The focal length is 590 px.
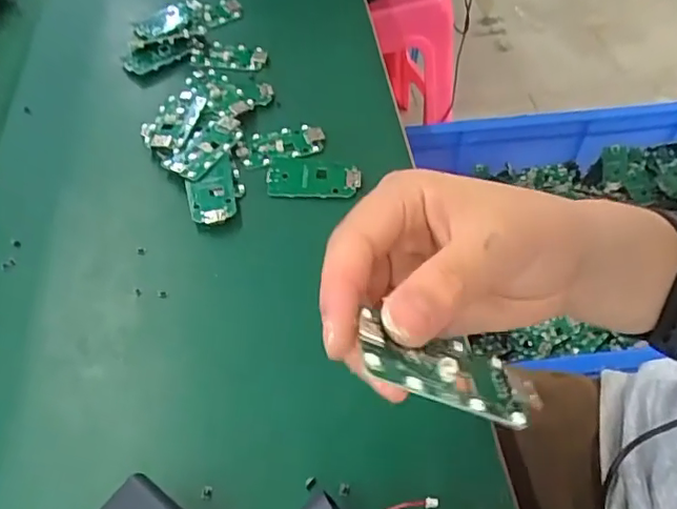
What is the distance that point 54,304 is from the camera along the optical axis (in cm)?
34.8

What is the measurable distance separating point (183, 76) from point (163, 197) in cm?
12.7

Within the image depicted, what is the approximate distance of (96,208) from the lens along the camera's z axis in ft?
1.306

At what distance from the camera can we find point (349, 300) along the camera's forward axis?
184 mm

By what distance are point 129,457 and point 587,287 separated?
23.1cm

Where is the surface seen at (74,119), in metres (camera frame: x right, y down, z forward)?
(-0.204, -0.104, 0.457)

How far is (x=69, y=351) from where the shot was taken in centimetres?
33.0

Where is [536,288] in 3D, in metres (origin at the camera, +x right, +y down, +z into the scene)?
(0.073, 0.013, 0.218)

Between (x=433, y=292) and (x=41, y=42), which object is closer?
(x=433, y=292)

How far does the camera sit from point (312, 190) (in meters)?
0.407

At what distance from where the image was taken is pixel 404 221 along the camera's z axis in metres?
0.216

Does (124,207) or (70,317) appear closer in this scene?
(70,317)

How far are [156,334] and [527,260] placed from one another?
0.222 metres

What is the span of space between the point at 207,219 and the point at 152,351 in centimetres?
9.3

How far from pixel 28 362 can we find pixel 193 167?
6.35 inches

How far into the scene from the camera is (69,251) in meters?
0.374

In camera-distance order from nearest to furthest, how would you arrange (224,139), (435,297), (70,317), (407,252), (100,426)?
(435,297) < (407,252) < (100,426) < (70,317) < (224,139)

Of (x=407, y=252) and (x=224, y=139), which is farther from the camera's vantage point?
(x=224, y=139)

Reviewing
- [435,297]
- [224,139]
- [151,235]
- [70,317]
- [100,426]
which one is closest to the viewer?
[435,297]

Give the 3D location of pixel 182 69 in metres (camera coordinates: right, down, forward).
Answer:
(-0.127, -0.150, 0.483)

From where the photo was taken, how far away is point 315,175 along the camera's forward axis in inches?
16.35

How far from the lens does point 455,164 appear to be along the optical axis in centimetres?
86.5

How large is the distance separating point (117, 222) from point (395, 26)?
810mm
